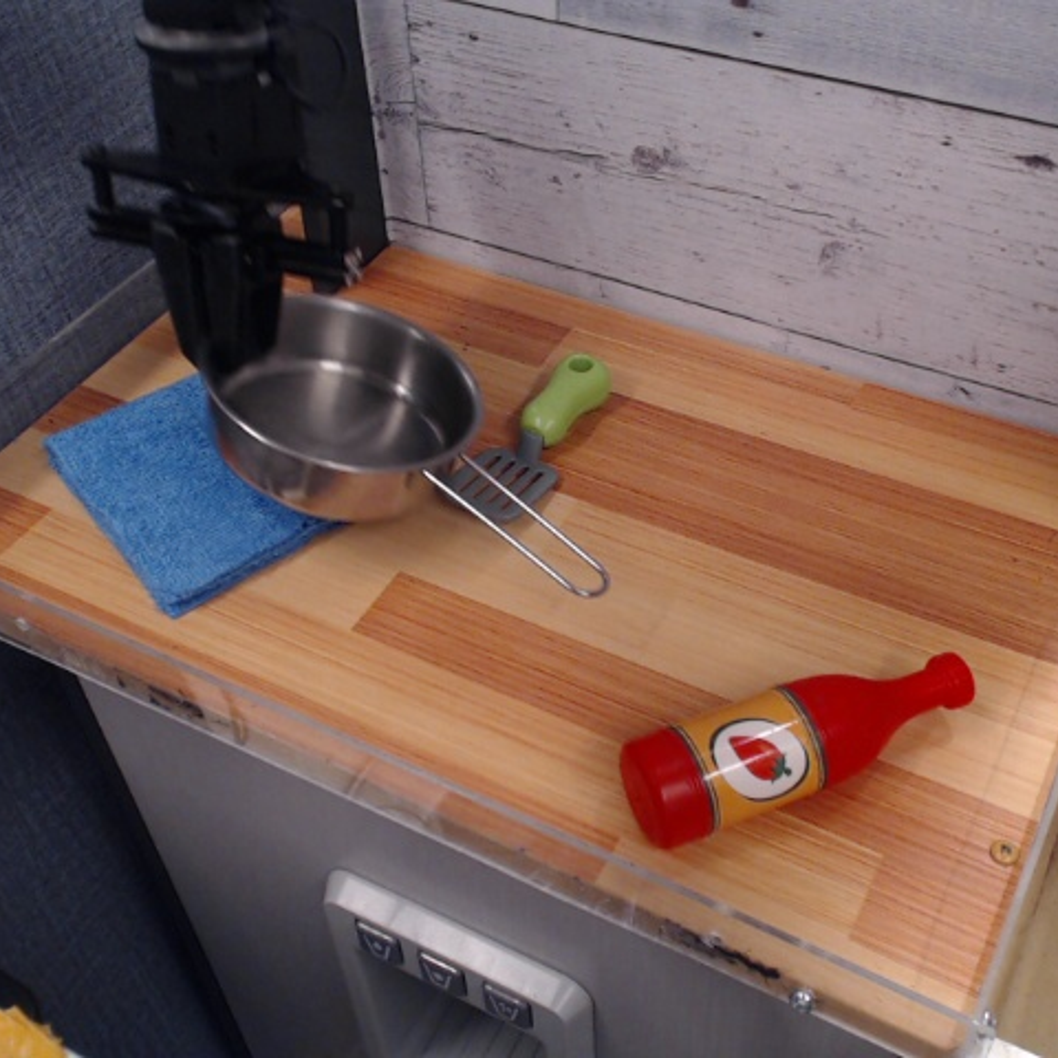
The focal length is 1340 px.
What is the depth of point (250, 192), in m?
0.434
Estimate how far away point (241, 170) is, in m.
0.438
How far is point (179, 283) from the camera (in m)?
0.455
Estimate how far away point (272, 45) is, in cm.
43.9
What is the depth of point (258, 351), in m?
0.478
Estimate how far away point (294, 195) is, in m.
0.432
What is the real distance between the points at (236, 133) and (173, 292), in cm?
6.1
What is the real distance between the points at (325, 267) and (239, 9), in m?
0.082
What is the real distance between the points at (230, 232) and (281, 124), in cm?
4.3
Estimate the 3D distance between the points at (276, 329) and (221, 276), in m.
0.035
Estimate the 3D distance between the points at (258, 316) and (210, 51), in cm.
9.4
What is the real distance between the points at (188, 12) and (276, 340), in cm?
11.4
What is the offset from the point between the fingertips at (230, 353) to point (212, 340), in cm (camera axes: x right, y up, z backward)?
-0.6, 0.5, 0.2
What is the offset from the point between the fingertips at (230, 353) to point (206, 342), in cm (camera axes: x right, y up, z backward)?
-0.7, 0.3, 0.5
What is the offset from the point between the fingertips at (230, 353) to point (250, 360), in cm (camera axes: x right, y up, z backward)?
0.8, -0.3, 0.6
